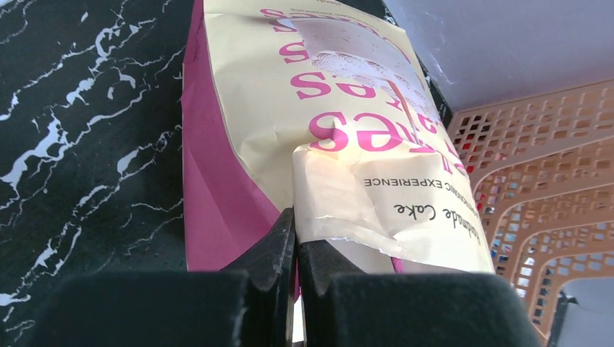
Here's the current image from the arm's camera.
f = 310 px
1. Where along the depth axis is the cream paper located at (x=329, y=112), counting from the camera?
6.0 inches
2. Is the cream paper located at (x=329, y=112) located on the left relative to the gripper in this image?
no
